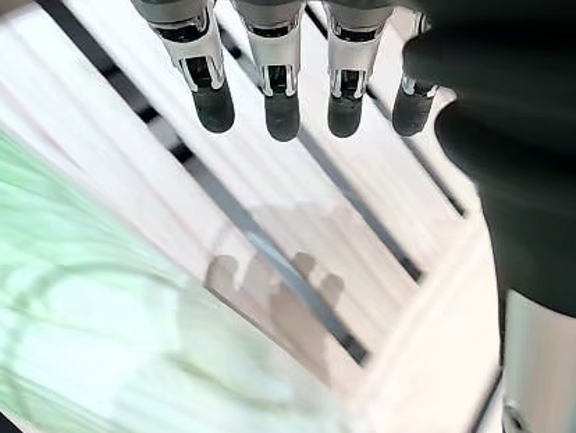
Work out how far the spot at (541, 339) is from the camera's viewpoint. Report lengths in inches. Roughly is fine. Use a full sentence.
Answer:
In this image, the depth of the spot at (541, 339) is roughly 3 inches.
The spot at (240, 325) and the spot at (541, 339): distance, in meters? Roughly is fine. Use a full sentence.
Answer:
Measured in 3D, the distance from the spot at (240, 325) to the spot at (541, 339) is 0.18 meters.
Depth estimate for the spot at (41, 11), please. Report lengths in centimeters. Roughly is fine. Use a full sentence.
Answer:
The spot at (41, 11) sits 26 centimeters from the camera.
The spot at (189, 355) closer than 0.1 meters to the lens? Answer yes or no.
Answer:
No.
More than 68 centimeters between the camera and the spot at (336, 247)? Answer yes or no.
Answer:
No.
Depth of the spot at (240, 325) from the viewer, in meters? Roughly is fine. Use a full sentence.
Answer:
The camera is separated from the spot at (240, 325) by 0.24 meters.
